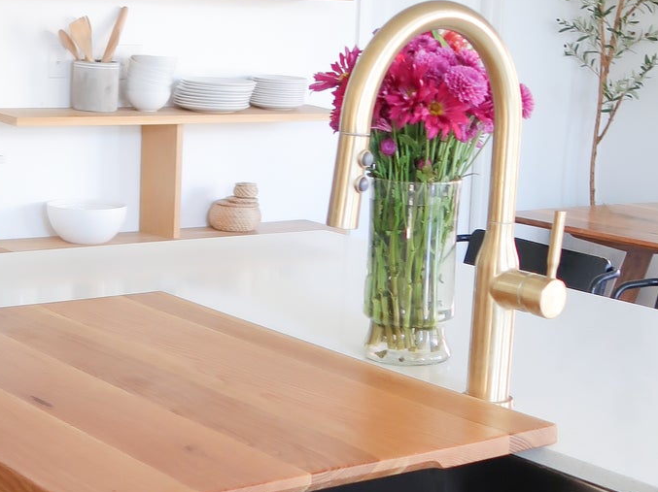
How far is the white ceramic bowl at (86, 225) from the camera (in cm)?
425.0
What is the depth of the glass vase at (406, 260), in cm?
160.4
